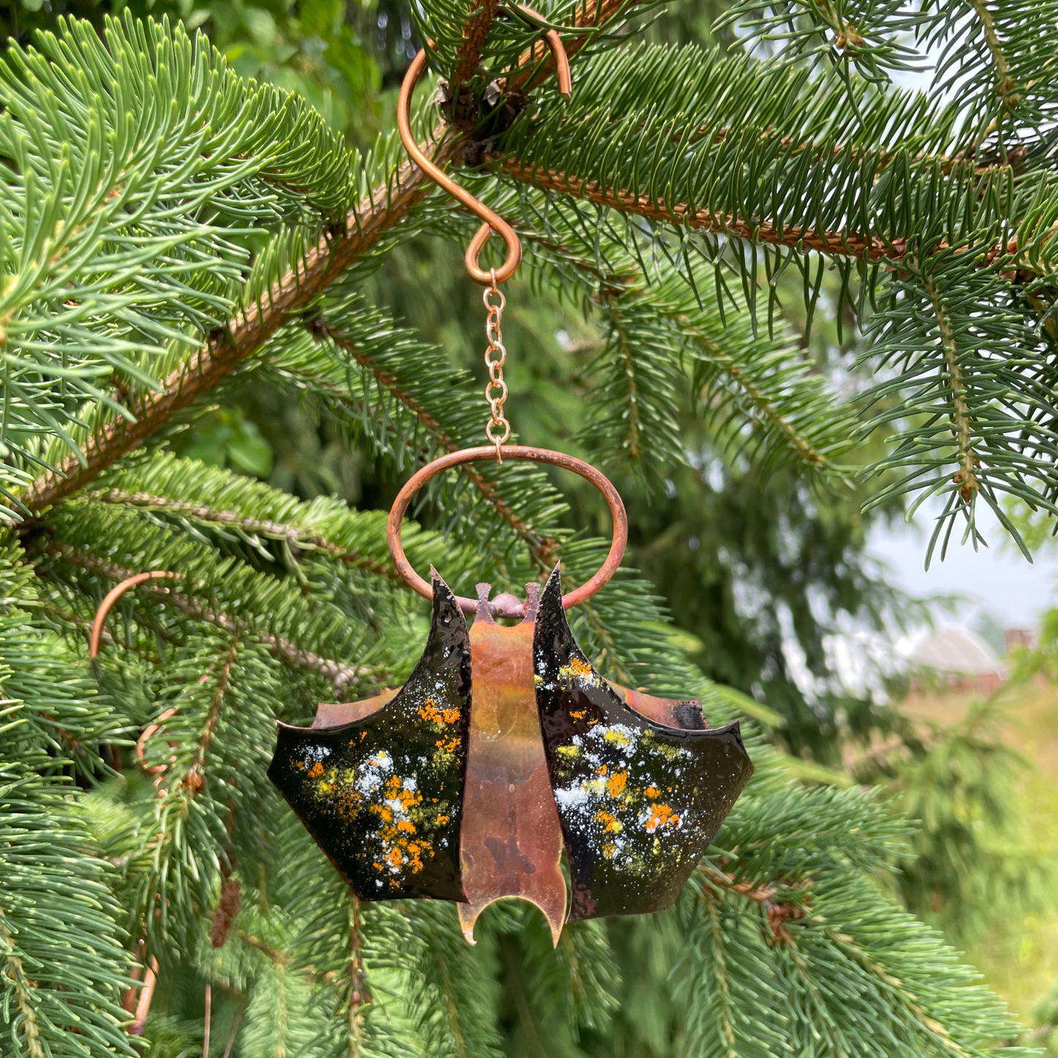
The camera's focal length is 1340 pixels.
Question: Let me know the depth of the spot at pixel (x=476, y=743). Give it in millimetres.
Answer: 290 millimetres

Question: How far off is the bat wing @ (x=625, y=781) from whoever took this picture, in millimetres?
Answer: 288 millimetres

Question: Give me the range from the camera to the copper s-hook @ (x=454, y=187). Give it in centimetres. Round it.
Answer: 30 centimetres

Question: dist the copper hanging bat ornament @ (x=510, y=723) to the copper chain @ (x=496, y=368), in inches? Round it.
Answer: 4 inches

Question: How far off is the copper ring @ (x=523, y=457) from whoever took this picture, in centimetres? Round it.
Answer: 31 centimetres

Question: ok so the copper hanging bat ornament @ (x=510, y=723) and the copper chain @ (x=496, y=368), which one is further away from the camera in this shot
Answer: the copper chain

